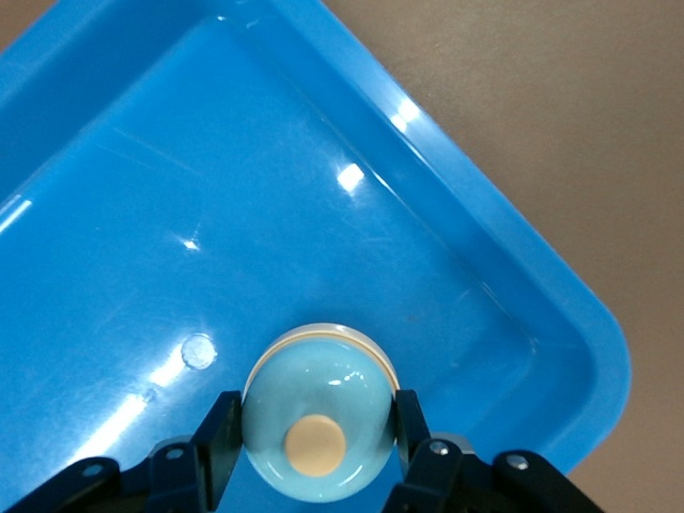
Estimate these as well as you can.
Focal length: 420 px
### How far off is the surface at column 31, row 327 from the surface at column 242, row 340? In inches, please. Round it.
About 4in apart.

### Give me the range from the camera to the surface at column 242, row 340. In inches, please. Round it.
Depth: 7in.

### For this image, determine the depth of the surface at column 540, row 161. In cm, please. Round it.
Roughly 19cm from the viewpoint.

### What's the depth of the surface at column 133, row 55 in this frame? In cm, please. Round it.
I'd estimate 17cm.

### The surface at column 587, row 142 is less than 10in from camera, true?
Yes

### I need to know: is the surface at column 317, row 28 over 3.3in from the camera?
Yes

